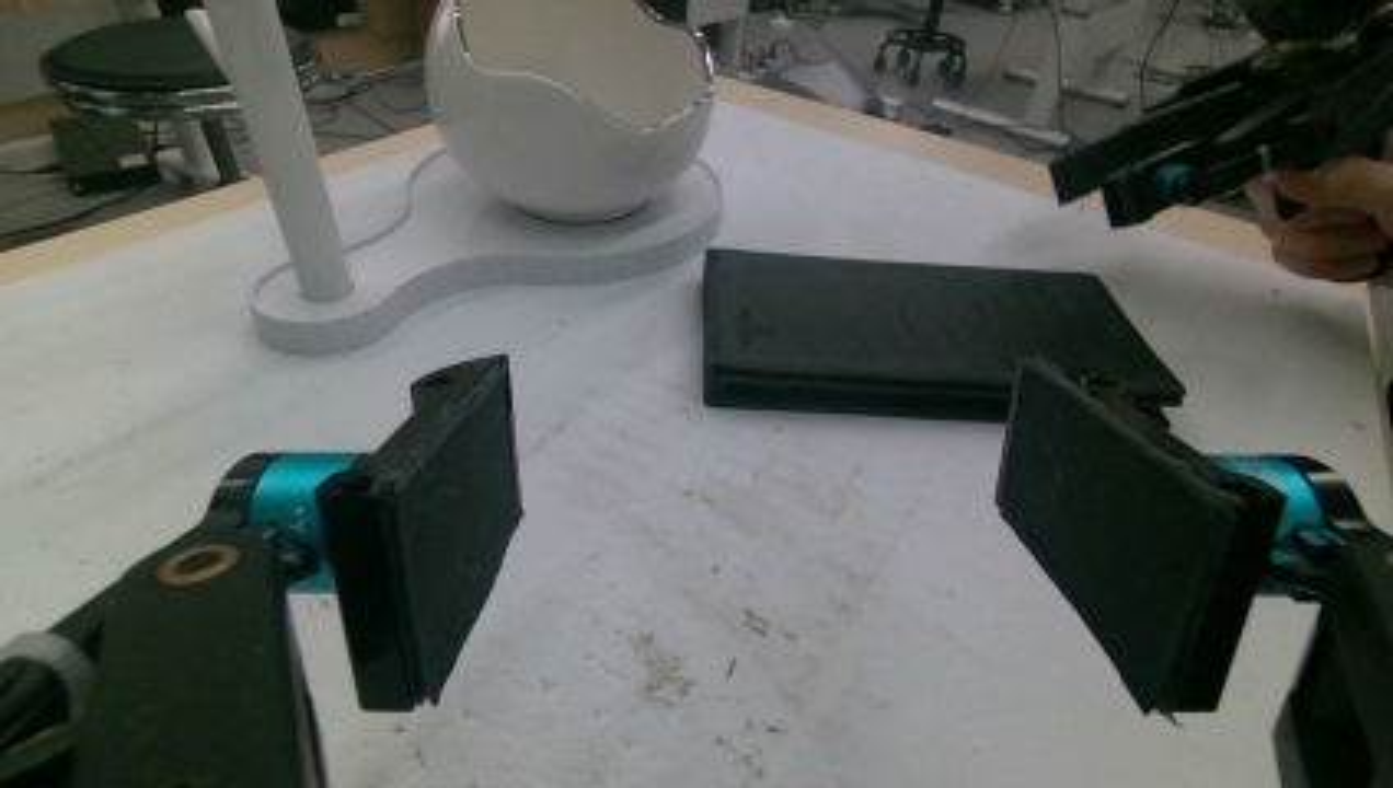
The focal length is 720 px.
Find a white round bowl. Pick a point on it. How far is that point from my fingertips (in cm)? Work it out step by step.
Where the fingertips would meet: pixel (760, 406), depth ≈ 11.2 cm
White round bowl: pixel (593, 73), depth ≈ 39.0 cm
Ahead = object depth - fingertip depth = 39.0 - 11.2 = 27.8 cm
Right of the fingertips ≈ -6.7 cm
Down from the fingertips ≈ -17.8 cm
Straight-line distance = sqrt(ahead^2 + right^2 + down^2) = sqrt(27.8^2 + (-6.7)^2 + (-17.8)^2) = 33.7 cm
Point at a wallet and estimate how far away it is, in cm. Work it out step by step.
Location: (839, 336)
Edge pixels: (704, 327), (1154, 351)
Apparent span = sqrt((1154 - 704)^2 + (351 - 327)^2) = 451 px
Physical span ≈ 18.5 cm
Distance from the camera = focal length * physical span / apparent span = 720 * 18.5 / 451 = 29.5 cm
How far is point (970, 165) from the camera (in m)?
0.502
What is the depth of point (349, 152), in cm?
43.5
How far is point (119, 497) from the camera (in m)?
0.221
